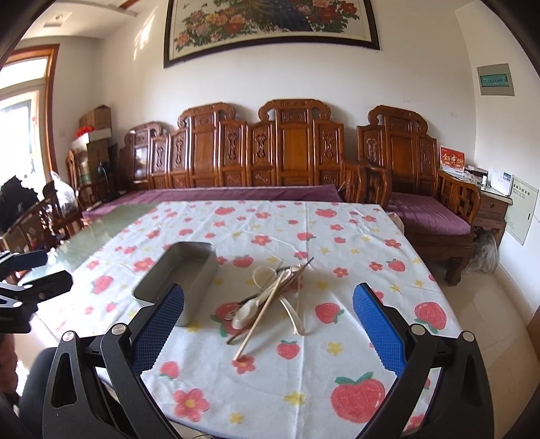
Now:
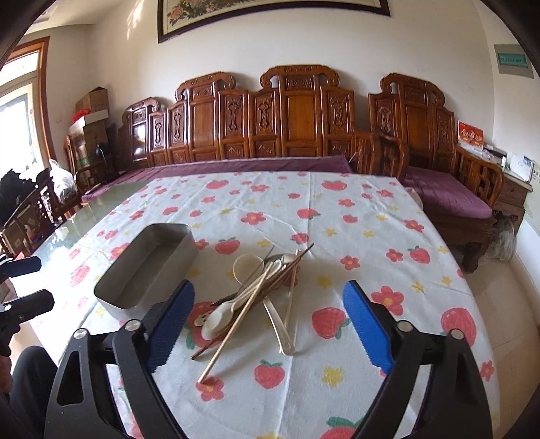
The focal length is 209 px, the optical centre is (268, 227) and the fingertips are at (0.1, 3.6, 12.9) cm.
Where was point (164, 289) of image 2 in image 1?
[197, 294]
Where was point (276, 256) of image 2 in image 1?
[285, 267]
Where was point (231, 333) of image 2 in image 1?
[258, 322]
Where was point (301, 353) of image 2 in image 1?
[310, 334]
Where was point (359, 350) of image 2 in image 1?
[352, 330]
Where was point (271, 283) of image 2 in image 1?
[283, 286]
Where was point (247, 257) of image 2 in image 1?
[263, 268]
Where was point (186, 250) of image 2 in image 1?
[213, 263]
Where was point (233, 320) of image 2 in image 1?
[257, 313]
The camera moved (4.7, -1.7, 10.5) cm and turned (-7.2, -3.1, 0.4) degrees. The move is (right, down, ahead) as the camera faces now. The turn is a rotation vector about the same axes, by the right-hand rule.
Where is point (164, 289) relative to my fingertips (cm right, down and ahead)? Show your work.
Match in image 1: (197, 294)
Lens distortion: too large to triangulate
Estimated depth ~ 27.9 cm
Right of the camera ~ -15.9 cm
Down from the camera ~ 9.4 cm
Offset = (right, down, depth) - fingertips = (-15.9, 9.4, 27.9) - (0.1, 3.6, 12.9) = (-16.0, 5.8, 15.0) cm
Between the fingers? no
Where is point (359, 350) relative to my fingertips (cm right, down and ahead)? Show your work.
Match in image 1: (352, 330)
Lens distortion: too large to triangulate
Estimated depth ~ 20.7 cm
Right of the camera ~ 11.2 cm
Down from the camera ~ 15.1 cm
Offset = (right, down, depth) - fingertips = (11.2, 15.1, 20.7) - (0.1, 3.6, 12.9) = (11.1, 11.5, 7.8) cm
Between the fingers? no
